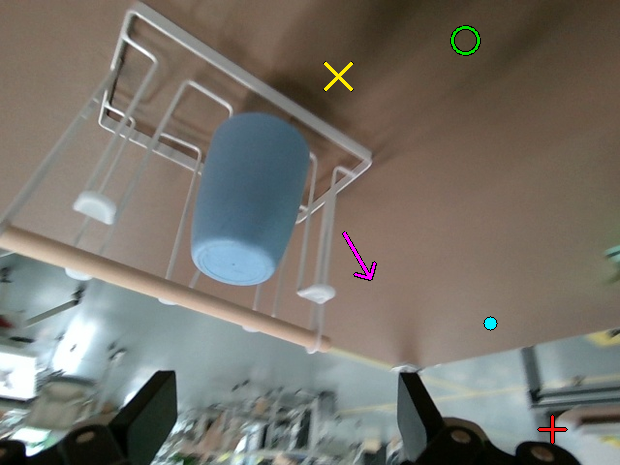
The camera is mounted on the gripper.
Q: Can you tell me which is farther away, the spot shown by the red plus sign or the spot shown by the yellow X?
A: the spot shown by the red plus sign
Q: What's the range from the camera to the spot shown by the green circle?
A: 254 millimetres
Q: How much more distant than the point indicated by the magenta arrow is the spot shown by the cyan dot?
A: 92 millimetres
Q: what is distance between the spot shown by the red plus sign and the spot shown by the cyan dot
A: 783 millimetres
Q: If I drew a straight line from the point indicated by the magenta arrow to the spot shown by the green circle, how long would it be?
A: 367 millimetres
